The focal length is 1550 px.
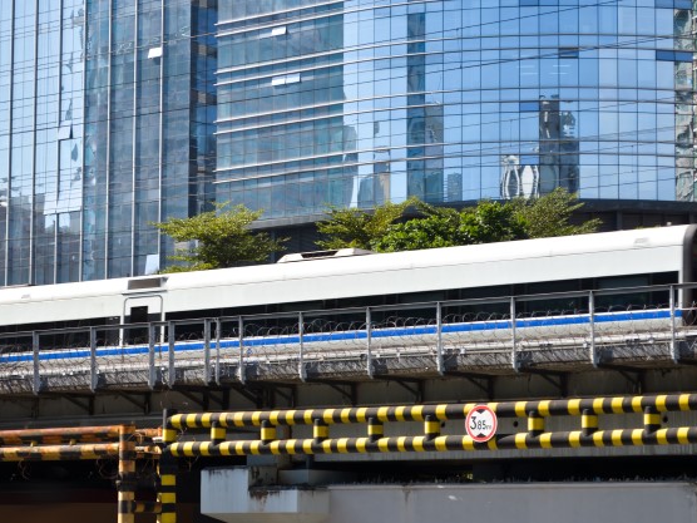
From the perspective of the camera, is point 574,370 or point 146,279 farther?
point 146,279

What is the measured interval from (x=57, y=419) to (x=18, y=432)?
2419 millimetres

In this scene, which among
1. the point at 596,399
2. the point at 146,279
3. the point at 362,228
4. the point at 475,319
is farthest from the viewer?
the point at 362,228

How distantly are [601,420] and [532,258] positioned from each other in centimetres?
767

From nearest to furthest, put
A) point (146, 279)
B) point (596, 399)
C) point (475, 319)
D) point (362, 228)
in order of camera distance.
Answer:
point (596, 399) → point (475, 319) → point (146, 279) → point (362, 228)

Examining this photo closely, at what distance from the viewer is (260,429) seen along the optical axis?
106 feet

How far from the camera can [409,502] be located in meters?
29.6

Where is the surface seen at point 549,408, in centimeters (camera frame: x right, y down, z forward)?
(347, 253, 2685)

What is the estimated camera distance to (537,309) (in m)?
35.0

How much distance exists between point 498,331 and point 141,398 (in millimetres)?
8190

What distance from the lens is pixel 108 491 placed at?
1395 inches

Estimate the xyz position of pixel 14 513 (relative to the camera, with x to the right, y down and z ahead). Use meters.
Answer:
(-7.81, 5.89, 36.11)

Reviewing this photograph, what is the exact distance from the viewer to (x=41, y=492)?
3628 cm

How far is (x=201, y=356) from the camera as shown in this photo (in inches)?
1359

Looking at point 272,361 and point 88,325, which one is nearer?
point 272,361

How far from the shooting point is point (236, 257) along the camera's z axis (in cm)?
7564

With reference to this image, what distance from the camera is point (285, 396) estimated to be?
3248 centimetres

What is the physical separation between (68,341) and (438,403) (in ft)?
50.2

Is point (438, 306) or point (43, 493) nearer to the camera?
point (438, 306)

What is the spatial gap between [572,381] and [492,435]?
229 centimetres

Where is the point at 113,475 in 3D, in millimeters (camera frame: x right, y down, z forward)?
(-5122, 4672, 33703)

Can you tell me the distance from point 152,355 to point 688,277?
1183cm

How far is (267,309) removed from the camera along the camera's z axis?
130 ft
